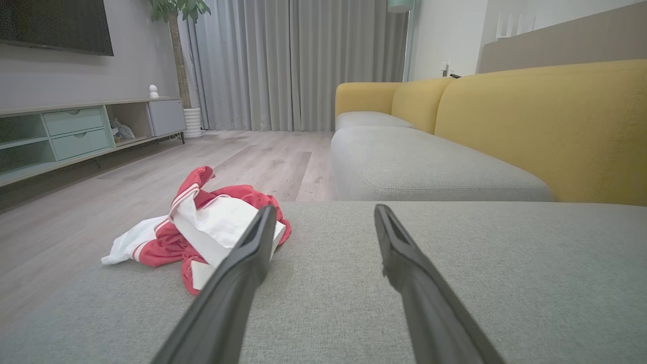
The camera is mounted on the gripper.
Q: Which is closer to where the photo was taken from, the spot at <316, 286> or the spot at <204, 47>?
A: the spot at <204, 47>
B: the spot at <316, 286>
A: B
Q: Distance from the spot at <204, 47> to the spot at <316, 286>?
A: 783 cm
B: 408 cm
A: B
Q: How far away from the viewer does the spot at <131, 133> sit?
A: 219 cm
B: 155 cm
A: A
